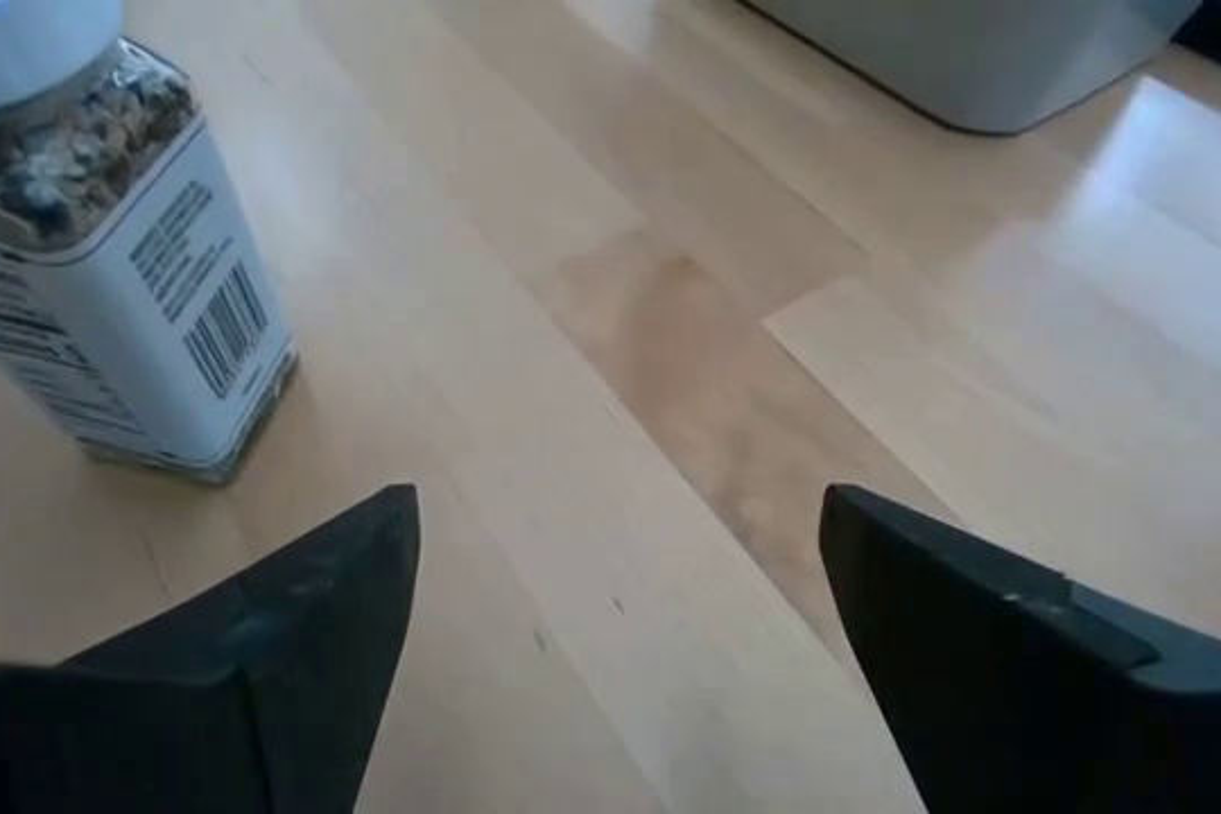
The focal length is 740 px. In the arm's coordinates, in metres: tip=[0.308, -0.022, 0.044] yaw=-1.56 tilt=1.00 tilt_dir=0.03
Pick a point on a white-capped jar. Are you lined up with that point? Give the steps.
White-capped jar: pixel (26, 168)
Going straight down, the gripper lands at: (611, 658)
Error right in the image ≈ -0.087 m
Error up in the image ≈ 0.040 m
Image right, in the arm's axes = (cos(yaw), sin(yaw)) = (cos(-1.56), sin(-1.56)) = (0.011, -1.000)
Image up, in the arm's axes = (-sin(yaw), cos(yaw)) = (1.000, 0.011)
Move = error right × image right + error up × image up = -0.087 × (0.011, -1.000) + 0.040 × (1.000, 0.011) = (0.039, 0.087) m
New position = tip + move = (0.308, -0.022) + (0.039, 0.087) = (0.347, 0.065) m
Length of the move = √(0.039² + 0.087²) = 0.095 m
Lined up (within 0.02 m)? 0.095 ≥ 0.02, so no
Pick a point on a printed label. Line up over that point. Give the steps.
Printed label: pixel (127, 324)
Going straight down, the gripper lands at: (611, 658)
Error right in the image ≈ -0.086 m
Error up in the image ≈ 0.038 m
Image right, in the arm's axes = (cos(yaw), sin(yaw)) = (cos(-1.56), sin(-1.56)) = (0.011, -1.000)
Image up, in the arm's axes = (-sin(yaw), cos(yaw)) = (1.000, 0.011)
Move = error right × image right + error up × image up = -0.086 × (0.011, -1.000) + 0.038 × (1.000, 0.011) = (0.037, 0.086) m
New position = tip + move = (0.308, -0.022) + (0.037, 0.086) = (0.345, 0.064) m
Length of the move = √(0.037² + 0.086²) = 0.094 m
Lined up already (within 0.02 m)? 0.094 ≥ 0.02, so no
